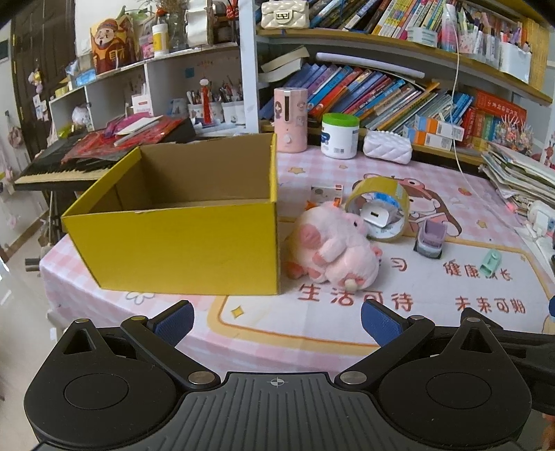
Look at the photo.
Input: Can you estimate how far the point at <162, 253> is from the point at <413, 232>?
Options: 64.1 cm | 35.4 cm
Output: 35.4 cm
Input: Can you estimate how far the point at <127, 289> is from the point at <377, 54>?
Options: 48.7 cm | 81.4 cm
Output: 81.4 cm
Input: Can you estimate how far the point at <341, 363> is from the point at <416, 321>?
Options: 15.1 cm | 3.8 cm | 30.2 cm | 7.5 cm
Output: 15.1 cm
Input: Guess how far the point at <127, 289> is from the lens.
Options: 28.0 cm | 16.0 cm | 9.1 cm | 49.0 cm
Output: 28.0 cm
